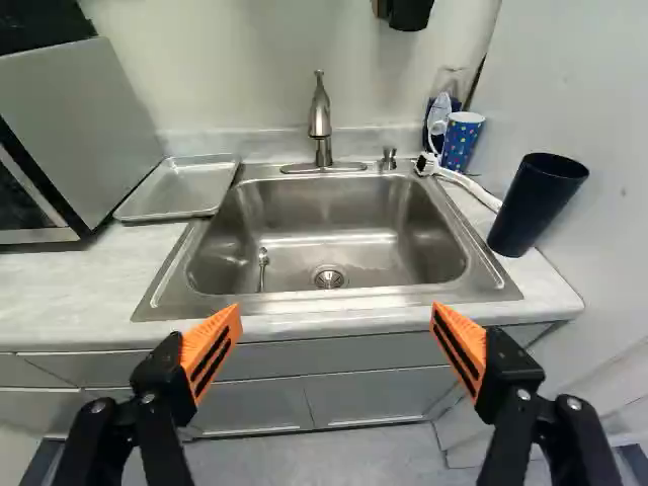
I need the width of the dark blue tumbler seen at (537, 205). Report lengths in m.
It's about 0.082 m across.
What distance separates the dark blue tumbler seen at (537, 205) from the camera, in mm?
I'd say 372 mm.
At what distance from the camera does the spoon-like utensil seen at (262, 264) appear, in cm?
Looks like 72.6 cm.
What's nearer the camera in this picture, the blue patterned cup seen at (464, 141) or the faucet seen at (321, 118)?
It looks like the faucet is nearer.
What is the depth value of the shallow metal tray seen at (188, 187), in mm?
Maybe 648 mm.
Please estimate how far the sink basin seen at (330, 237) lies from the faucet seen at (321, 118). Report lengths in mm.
roughly 397 mm
